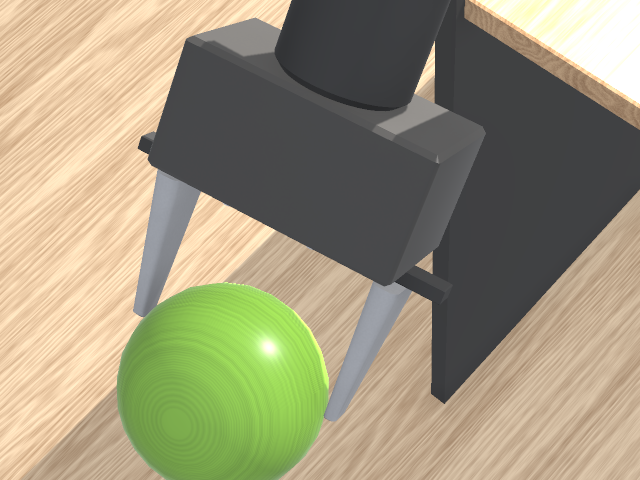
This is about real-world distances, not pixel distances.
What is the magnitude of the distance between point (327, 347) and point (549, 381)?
26.5cm

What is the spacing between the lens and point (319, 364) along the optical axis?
0.55m

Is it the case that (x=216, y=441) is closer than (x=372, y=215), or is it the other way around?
(x=372, y=215)

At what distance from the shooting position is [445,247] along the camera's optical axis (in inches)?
56.01

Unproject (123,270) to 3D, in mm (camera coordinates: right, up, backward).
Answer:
(-244, -38, -1849)

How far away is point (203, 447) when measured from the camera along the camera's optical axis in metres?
0.53

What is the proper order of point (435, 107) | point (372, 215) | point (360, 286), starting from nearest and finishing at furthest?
point (372, 215) → point (435, 107) → point (360, 286)

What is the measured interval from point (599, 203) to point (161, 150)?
1.29 metres

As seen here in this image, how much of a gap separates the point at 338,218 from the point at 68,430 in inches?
51.26

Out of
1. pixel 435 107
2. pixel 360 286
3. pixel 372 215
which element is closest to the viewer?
pixel 372 215

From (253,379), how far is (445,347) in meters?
1.09

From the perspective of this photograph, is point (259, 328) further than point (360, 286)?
No

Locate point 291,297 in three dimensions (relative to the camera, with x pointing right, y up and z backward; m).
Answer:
(-0.035, -0.070, -1.815)

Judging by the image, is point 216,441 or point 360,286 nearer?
point 216,441

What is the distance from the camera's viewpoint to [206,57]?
1.649 feet

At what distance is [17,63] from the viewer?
202.2 centimetres

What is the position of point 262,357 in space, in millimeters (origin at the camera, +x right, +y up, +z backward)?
(-20, -42, -527)

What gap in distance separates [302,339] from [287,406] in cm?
2.7

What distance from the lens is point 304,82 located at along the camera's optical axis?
493mm

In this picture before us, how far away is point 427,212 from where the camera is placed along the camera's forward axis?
49.8 centimetres

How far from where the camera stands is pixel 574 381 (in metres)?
1.74

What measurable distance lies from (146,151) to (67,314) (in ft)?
4.28

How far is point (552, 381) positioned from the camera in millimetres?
1739
